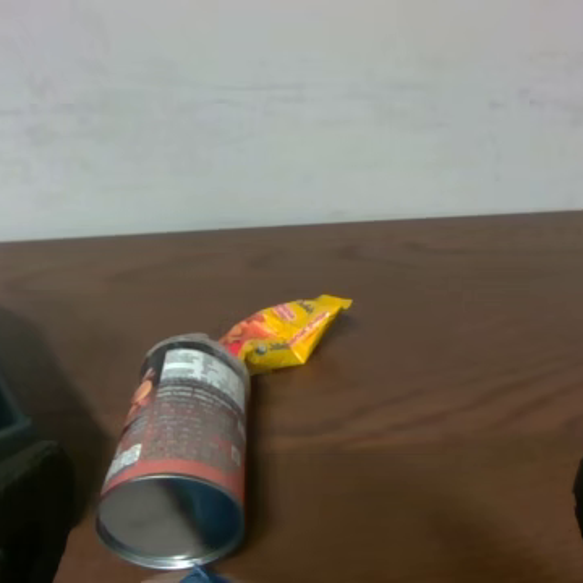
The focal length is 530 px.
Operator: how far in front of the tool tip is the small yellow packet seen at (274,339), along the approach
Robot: 0.255 m
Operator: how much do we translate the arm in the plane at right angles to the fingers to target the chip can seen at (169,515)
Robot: Left 0.066 m; down 0.117 m
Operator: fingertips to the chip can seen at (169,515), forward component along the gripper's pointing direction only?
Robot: 0.098 m
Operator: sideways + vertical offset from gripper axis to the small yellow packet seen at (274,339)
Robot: Left 0.032 m; down 0.117 m
